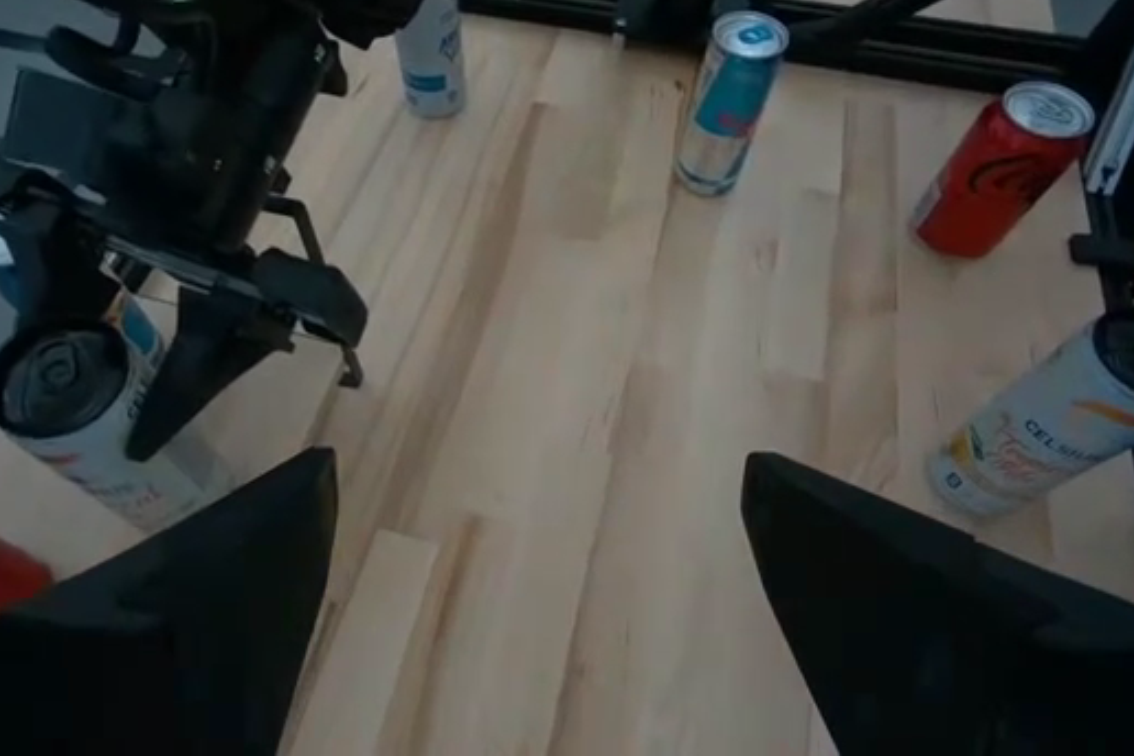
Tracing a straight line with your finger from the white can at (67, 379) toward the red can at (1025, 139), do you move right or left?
right
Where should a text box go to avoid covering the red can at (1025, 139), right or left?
left
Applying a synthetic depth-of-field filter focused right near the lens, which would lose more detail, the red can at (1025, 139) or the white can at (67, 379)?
the red can
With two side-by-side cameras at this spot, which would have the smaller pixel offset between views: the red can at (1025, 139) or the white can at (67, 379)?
the red can
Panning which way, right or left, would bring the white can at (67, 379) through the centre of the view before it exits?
left
